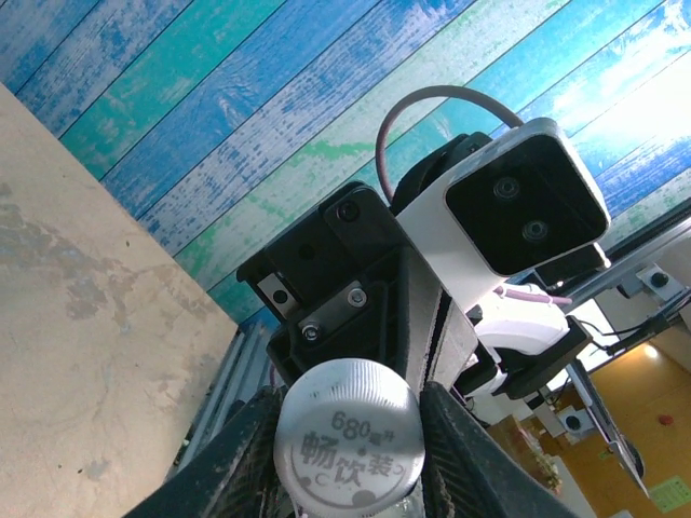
Can you estimate how far the spot at (68, 106) is from the spot at (170, 84)?
(A) 8cm
(B) 32cm
(C) 4cm
(D) 16cm
Answer: (D) 16cm
Is the spot at (674, 19) more in the foreground than the spot at (621, 223)?
(A) No
(B) Yes
Answer: (B) Yes
What's the camera depth reading for the spot at (68, 106)?
(A) 89cm
(B) 62cm
Answer: (B) 62cm
